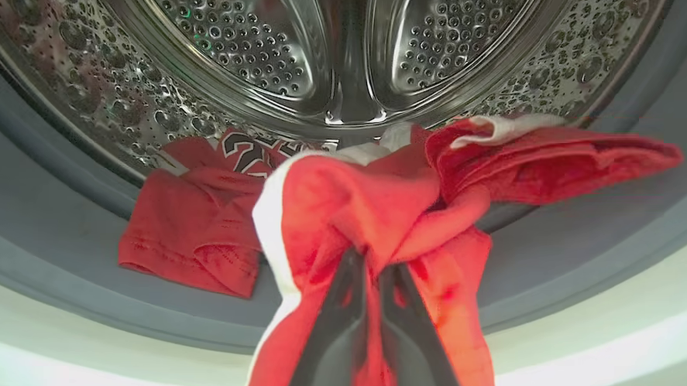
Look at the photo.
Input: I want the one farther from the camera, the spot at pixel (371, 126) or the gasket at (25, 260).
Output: The spot at pixel (371, 126).
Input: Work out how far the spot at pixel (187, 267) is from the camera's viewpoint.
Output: 20.0 cm.
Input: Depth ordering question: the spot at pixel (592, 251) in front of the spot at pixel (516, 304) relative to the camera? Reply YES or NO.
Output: YES.
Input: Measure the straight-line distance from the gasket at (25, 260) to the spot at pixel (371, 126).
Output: 39.5 cm.
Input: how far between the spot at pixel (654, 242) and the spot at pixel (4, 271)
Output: 27.6 cm.
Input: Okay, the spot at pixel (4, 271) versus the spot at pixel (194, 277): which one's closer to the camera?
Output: The spot at pixel (4, 271).
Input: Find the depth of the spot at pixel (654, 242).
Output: 15.1 cm.
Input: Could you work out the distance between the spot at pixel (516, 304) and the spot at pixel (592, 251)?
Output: 5.0 cm.
